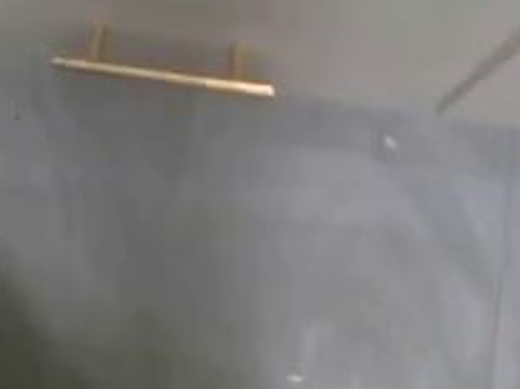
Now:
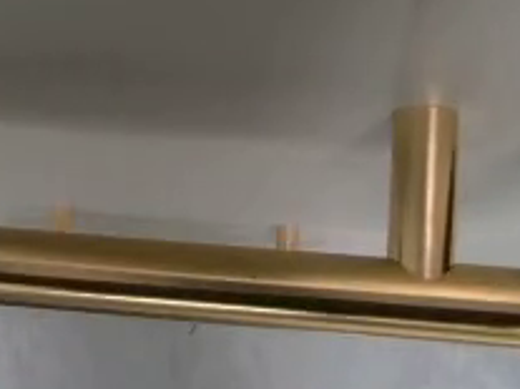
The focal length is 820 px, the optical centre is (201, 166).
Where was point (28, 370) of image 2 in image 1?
[65, 169]
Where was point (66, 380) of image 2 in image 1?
[91, 177]
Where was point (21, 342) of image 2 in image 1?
[60, 149]
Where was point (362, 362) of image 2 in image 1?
[301, 177]
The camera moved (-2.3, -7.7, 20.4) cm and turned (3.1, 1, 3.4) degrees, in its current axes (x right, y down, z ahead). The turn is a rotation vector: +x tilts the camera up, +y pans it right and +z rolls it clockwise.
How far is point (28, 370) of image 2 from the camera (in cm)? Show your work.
In image 1: (65, 169)
Lens distortion: small
With the camera's turn undone = (65, 169) rotated by (-3.1, -1, -3.4) degrees = (52, 222)
Parallax in y = 222 - 370 = -148 px
Pixels from centre = 222 - 166 = 56 px
Depth = (focal length * move down - pixels from centre * move ahead) / parallax = (820 * (-7.7) - 56 * 20.4) / (-148) = (-6314 - 1142.4) / (-148) = -7456.4 / (-148) = 50.4 cm
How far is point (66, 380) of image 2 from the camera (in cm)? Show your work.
In image 1: (91, 177)
Lens distortion: small
With the camera's turn undone = (91, 177) rotated by (-3.1, -1, -3.4) degrees = (78, 228)
Parallax in y = 228 - 380 = -152 px
Pixels from centre = 228 - 166 = 62 px
Depth = (focal length * move down - pixels from centre * move ahead) / parallax = (820 * (-7.7) - 62 * 20.4) / (-152) = (-6314 - 1264.8) / (-152) = -7578.8 / (-152) = 49.9 cm
